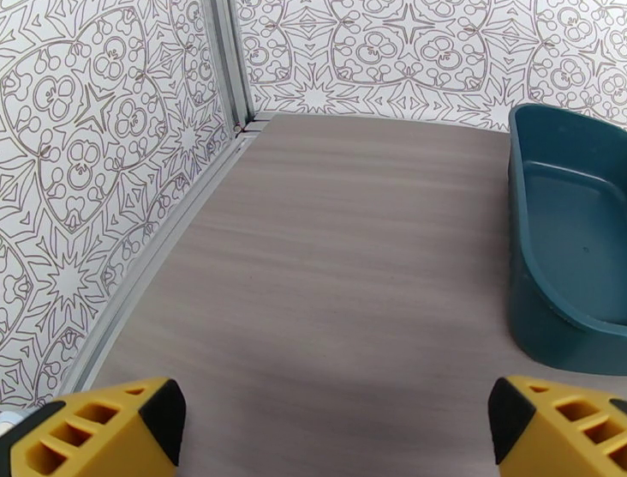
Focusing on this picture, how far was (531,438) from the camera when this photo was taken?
6.4 cm

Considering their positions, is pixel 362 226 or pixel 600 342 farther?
pixel 362 226

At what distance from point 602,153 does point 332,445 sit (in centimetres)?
34.5

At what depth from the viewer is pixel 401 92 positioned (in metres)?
0.409

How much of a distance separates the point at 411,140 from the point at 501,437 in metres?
0.324

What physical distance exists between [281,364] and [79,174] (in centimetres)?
23.4

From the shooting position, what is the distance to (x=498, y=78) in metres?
0.354

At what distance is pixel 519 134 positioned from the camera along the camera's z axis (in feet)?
0.916

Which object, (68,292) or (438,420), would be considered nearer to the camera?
(438,420)

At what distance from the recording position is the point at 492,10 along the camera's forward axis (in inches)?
11.76

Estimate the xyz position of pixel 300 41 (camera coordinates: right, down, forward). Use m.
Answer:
(-0.018, -0.242, 0.396)

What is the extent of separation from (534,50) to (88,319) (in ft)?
1.807

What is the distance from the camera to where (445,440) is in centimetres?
15.4

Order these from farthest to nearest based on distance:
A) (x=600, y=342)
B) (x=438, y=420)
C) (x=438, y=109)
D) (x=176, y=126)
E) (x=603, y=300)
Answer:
(x=438, y=109) > (x=176, y=126) > (x=603, y=300) > (x=438, y=420) > (x=600, y=342)

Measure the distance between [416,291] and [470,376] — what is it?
6.9 centimetres

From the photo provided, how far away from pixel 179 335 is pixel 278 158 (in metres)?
0.208

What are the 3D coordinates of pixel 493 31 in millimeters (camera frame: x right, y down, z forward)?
(203, -235, 316)

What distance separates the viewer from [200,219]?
0.301 meters

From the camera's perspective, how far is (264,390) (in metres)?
0.187

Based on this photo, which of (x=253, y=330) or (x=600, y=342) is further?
(x=253, y=330)

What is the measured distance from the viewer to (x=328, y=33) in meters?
0.379

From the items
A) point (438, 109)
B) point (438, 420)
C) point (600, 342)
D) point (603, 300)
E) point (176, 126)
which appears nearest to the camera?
point (600, 342)

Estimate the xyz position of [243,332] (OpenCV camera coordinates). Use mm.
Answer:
(-44, 58, 217)
